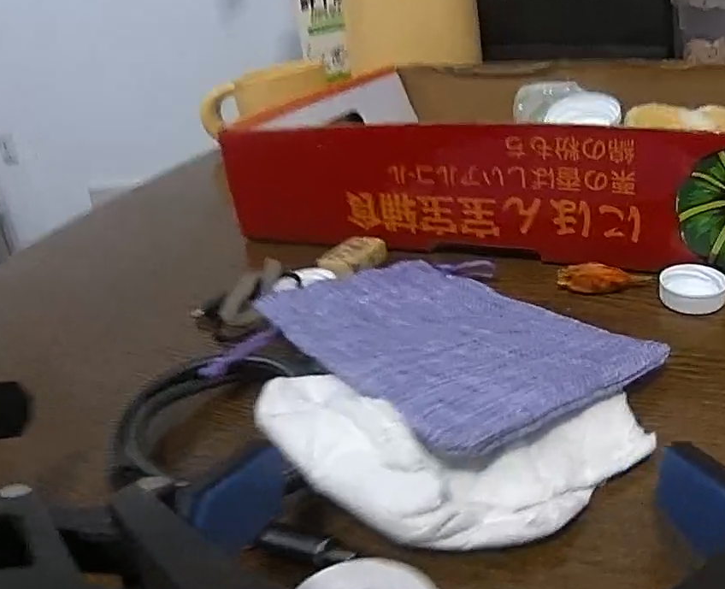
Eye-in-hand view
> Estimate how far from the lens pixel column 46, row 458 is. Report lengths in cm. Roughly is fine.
23 cm
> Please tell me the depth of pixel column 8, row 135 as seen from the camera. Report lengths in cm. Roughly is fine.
150 cm
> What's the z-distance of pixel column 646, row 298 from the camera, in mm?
254 mm
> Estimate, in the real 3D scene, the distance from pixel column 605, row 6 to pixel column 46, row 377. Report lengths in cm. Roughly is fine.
61 cm
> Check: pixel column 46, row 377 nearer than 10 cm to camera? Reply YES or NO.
NO
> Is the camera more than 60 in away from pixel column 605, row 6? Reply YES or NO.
NO
